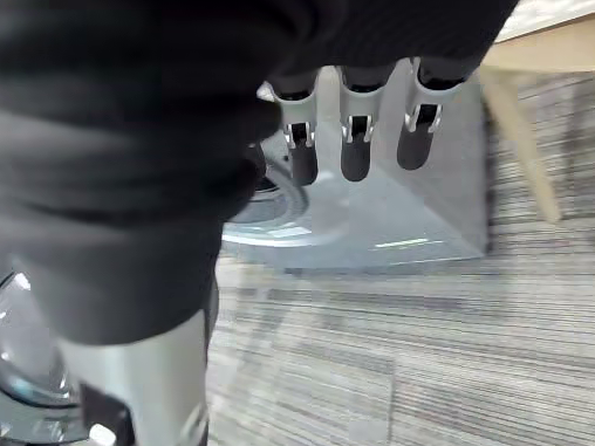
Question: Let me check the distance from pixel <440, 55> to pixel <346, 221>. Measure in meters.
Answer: 0.477 m

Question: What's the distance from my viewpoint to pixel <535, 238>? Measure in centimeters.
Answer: About 54.2 cm.

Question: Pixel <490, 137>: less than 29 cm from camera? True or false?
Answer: false

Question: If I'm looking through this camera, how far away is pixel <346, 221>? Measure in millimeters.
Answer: Approximately 566 mm.

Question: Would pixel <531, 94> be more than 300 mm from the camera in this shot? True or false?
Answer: true

